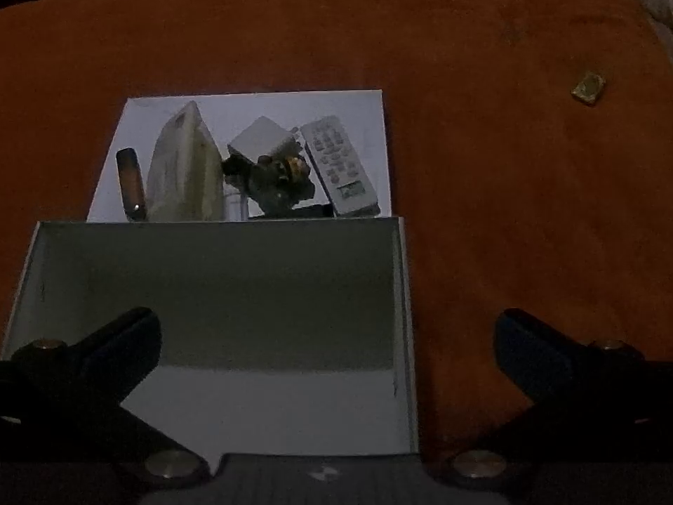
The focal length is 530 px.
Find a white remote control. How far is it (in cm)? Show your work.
Pixel: (340, 170)
Edges: (320, 179), (360, 159)
Span in the image = √((360 − 320)² + (179 − 159)²) = 45 px
True span ≈ 5.2 cm
Depth = focal length × true span / span in the image = 530 × 5.2 / 45 = 61.2 cm
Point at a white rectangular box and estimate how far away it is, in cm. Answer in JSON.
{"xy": [286, 322], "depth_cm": 53.0}
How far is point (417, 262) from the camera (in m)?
0.570
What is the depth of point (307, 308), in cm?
53.7
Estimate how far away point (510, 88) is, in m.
0.719
